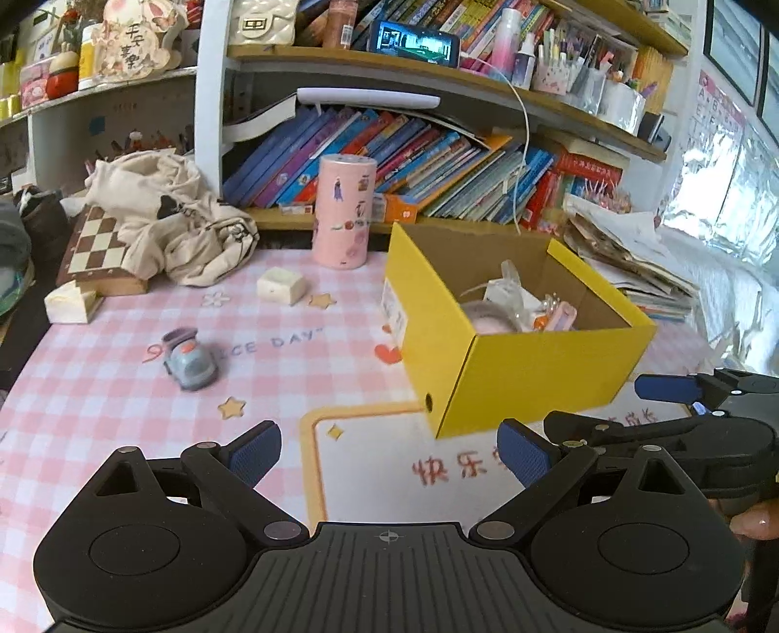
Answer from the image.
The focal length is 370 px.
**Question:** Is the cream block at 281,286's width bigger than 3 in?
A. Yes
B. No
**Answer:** B. No

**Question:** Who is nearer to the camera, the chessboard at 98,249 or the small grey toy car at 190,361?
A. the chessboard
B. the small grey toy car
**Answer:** B. the small grey toy car

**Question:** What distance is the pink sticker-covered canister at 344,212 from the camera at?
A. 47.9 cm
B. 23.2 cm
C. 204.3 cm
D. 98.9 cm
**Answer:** A. 47.9 cm

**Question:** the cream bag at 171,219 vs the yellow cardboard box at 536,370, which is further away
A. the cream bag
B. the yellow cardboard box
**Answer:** A. the cream bag

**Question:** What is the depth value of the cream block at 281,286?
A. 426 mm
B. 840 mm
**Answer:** A. 426 mm

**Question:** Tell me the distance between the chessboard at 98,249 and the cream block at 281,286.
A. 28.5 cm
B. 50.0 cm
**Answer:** A. 28.5 cm

